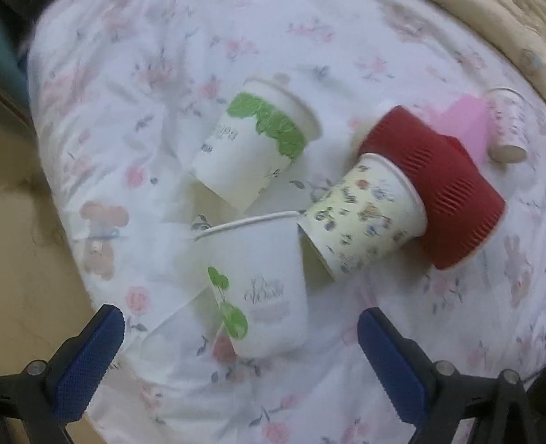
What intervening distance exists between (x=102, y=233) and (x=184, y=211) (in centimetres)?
6.9

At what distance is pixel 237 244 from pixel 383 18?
1.184 feet

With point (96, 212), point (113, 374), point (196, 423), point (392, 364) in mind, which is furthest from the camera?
point (113, 374)

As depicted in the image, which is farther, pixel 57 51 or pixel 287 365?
pixel 57 51

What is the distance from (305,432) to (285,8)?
43.7cm

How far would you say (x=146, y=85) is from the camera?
23.7 cm

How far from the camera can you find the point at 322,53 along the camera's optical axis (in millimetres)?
257

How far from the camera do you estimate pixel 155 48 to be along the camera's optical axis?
0.243 metres

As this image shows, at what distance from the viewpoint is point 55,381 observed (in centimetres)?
5.0

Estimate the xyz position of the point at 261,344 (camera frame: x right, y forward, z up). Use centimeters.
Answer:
(-0.5, 14.9, -7.0)

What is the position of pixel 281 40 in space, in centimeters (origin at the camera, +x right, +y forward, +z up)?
(1.4, 25.6, 19.7)

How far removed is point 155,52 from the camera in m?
0.243

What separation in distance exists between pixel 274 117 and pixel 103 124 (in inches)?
6.56

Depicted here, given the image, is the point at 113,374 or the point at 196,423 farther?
the point at 113,374

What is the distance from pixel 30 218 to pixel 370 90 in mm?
982

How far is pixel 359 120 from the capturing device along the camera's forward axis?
0.242 metres

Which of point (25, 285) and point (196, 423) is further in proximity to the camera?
point (25, 285)

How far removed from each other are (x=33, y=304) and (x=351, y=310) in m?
0.932

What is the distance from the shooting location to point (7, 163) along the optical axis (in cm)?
47.2

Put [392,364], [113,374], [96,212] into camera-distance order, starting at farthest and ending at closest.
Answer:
[113,374] > [96,212] > [392,364]

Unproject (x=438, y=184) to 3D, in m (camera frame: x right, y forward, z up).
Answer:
(0.116, 0.169, 0.026)

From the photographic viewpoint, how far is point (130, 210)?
0.195m

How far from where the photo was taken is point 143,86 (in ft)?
0.775
